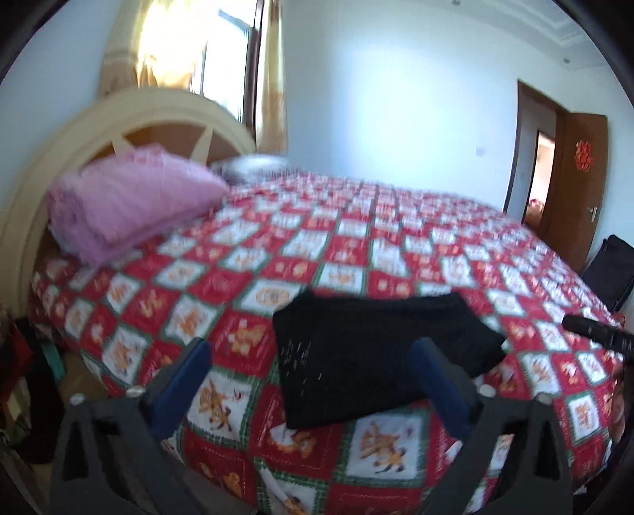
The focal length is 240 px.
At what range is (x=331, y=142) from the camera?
2.21m

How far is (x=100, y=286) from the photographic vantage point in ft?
1.17

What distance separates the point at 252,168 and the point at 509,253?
4.076ft

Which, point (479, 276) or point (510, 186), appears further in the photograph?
point (510, 186)

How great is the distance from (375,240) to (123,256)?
0.63 m

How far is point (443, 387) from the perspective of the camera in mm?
76

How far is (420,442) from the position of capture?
0.622 ft

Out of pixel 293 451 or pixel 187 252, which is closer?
pixel 293 451

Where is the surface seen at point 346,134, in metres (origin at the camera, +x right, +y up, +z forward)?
(0.364, 1.355, 2.131)

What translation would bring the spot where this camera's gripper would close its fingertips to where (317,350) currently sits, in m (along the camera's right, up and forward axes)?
(0.009, -0.056, 0.136)

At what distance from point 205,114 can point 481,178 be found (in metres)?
2.52

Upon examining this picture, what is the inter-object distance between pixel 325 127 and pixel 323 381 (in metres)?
2.46

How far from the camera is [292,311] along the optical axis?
30.4cm

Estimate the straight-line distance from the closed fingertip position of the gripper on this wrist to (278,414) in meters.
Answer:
0.15

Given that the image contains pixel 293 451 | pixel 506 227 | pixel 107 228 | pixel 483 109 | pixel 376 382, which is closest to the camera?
pixel 293 451

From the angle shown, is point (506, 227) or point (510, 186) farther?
point (510, 186)

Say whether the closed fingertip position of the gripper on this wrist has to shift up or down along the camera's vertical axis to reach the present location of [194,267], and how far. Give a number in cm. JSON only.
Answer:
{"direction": "up", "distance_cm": 3.9}

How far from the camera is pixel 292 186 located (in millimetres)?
1121

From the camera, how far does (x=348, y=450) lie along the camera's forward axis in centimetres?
19.3

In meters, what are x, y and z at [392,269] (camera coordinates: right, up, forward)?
(0.171, 0.002, 0.484)

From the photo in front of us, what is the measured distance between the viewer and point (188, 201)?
0.63m

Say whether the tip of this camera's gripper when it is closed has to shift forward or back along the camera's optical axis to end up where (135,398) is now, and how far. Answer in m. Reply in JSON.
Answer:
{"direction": "back", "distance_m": 0.072}

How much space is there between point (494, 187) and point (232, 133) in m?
2.52

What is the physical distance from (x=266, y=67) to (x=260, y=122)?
1.662 ft

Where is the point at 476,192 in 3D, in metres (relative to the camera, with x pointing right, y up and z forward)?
(1.741, 0.812, 2.006)

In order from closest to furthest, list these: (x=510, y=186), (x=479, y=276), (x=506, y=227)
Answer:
(x=479, y=276) → (x=506, y=227) → (x=510, y=186)

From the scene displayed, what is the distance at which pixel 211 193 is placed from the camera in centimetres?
73.1
